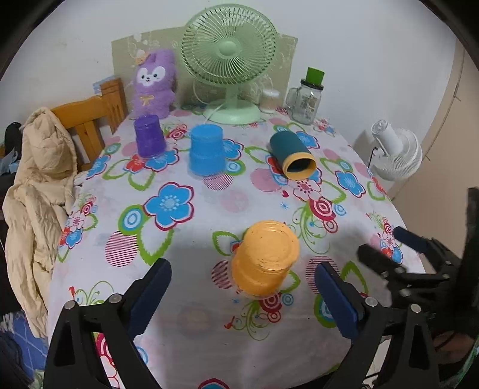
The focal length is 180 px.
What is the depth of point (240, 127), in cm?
45.2
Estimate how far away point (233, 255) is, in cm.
23.9
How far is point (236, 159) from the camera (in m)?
0.363
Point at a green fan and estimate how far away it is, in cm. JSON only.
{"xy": [225, 57], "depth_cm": 28.2}
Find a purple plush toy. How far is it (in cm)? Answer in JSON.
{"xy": [155, 74], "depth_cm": 37.3}
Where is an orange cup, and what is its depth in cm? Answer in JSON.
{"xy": [266, 253], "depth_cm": 15.9}
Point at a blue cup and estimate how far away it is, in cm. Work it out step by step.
Location: (207, 151)
Edge pixels: (189, 150), (224, 150)
Span in pixels = 224 - 189 = 35 px
Actual span ≈ 5.8 cm
Depth = focal length · actual span / span in pixels = 180 · 5.8 / 35 = 29.8 cm
